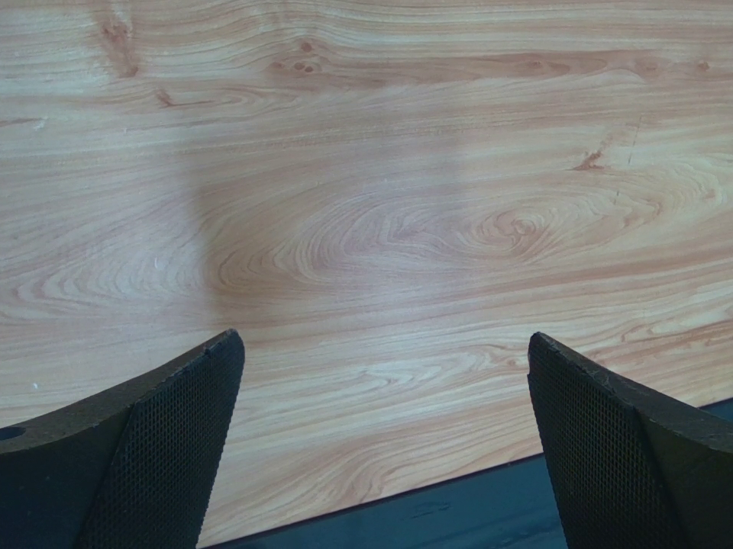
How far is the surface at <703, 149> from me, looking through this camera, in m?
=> 0.344
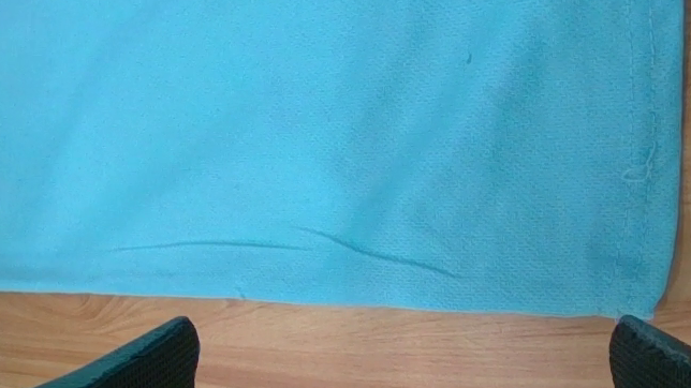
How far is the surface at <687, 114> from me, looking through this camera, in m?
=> 0.197
